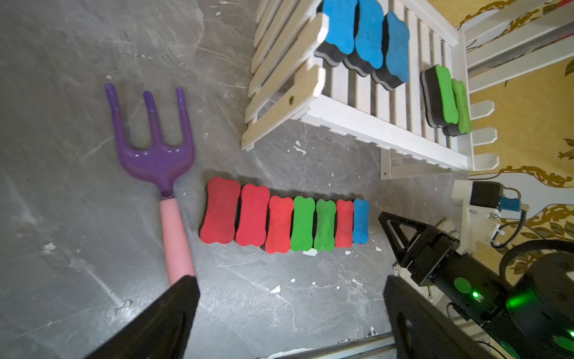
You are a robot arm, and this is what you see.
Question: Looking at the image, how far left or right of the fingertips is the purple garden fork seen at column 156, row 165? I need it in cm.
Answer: 14.3 cm left

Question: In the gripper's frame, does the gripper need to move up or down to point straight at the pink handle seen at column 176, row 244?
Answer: down

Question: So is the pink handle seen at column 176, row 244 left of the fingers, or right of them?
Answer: left

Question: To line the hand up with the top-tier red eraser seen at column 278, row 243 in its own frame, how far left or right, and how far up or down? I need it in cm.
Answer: 1.3 cm left; 10.6 cm down

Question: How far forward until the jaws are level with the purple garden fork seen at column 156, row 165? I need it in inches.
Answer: ~5.4 in

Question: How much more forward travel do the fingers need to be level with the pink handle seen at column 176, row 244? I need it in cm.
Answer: ~9.4 cm

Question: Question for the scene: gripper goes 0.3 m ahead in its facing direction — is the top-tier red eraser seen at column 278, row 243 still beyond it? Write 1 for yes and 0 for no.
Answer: 0

